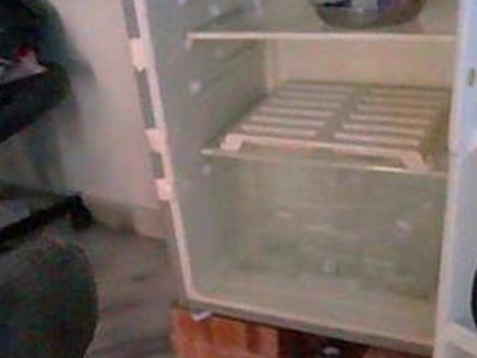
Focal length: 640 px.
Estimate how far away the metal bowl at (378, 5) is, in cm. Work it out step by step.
Physical span ≈ 13.6 cm
Edge pixels: (316, 12), (426, 0)
Span in pixels = √((426 - 316)² + (12 - 0)²) = 111 px
Depth = focal length × physical span / span in pixels = 640 × 13.6 / 111 = 78.4 cm
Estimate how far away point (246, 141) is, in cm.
92.3
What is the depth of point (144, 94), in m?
0.840
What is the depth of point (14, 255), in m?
0.088
